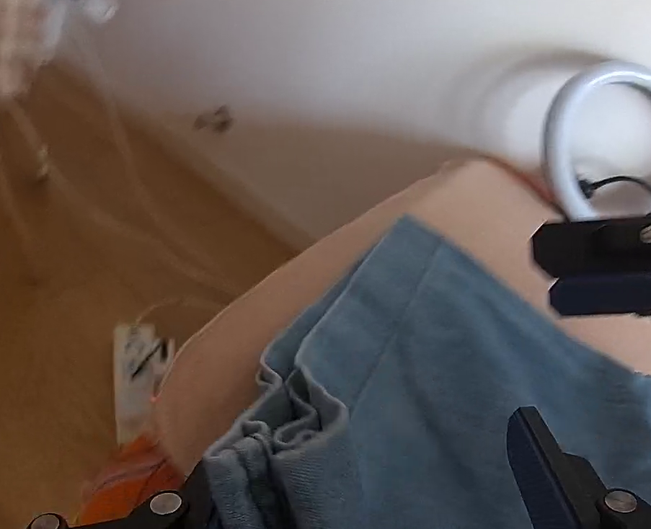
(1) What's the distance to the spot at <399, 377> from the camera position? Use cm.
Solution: Approximately 15.0 centimeters
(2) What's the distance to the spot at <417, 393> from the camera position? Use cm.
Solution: Approximately 14.7 centimeters
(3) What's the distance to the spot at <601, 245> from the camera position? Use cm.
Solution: Approximately 11.3 centimeters
